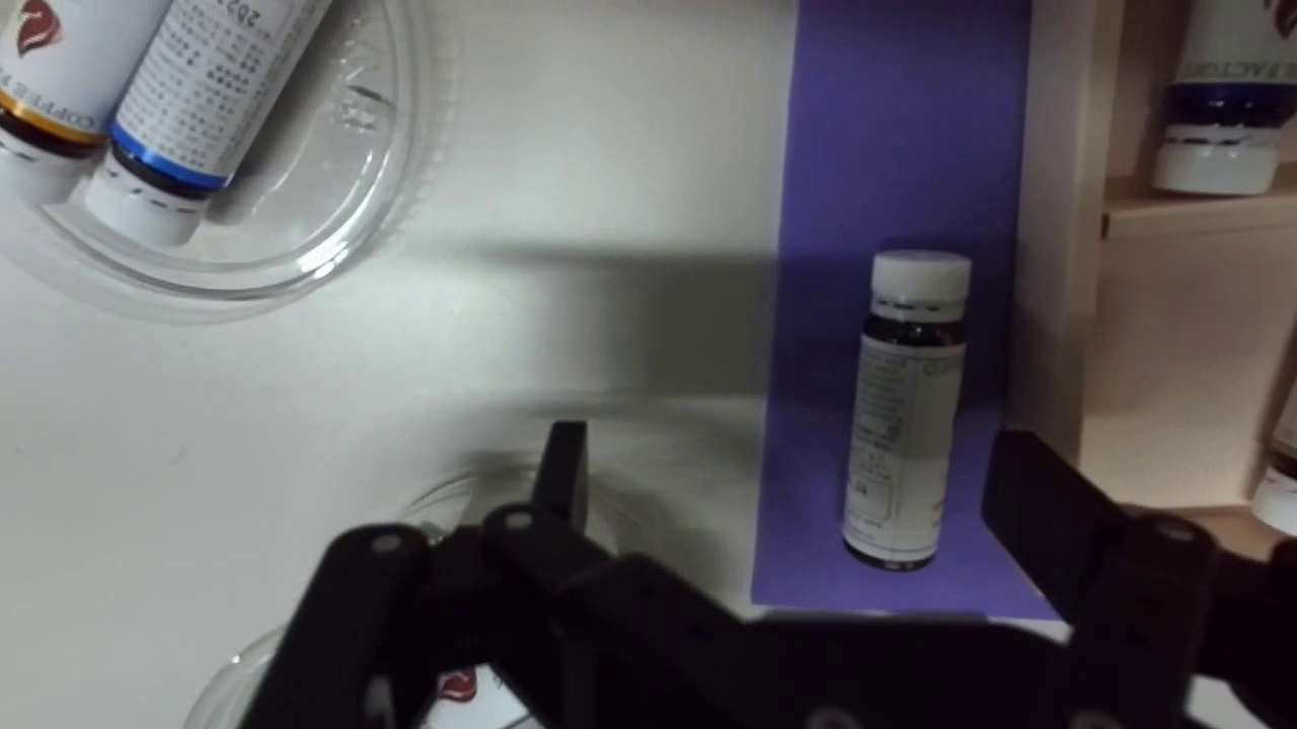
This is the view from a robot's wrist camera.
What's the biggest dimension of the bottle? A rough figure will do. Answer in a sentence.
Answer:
In real life, the bottle is about 78 millimeters long.
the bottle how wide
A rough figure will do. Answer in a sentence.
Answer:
The real width of the bottle is roughly 23 millimeters.
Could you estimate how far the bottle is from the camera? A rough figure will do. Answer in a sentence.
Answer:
Looking through the camera, the bottle is about 176 millimeters away.
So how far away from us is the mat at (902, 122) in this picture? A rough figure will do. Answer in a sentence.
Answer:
The z-distance from the camera to the mat is 177 millimeters.
